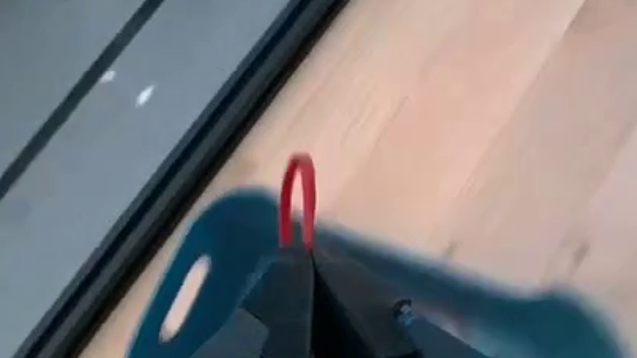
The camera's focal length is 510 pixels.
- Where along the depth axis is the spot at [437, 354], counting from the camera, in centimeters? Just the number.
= 6.3
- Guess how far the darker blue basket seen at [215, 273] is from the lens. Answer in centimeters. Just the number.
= 22.1
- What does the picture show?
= A dark gripper with a red loop at its tip is over a teal basket on a light wooden surface, with a grey area edged in black to the left.
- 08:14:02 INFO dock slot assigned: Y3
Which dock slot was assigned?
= Slot Y3
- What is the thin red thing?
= It is a thin loop that looks like a rubber band.
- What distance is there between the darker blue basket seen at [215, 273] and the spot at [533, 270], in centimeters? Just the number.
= 13.5
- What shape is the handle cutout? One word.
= Oval
